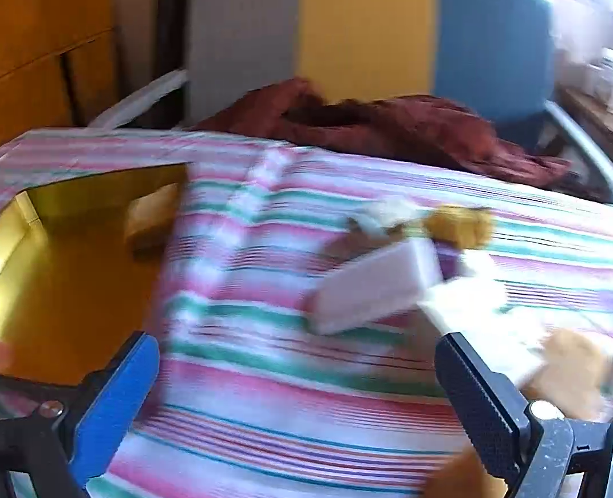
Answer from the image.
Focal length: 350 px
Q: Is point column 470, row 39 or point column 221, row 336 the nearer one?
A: point column 221, row 336
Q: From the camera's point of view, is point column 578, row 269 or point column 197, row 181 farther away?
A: point column 197, row 181
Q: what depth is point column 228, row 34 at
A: 90.1 centimetres
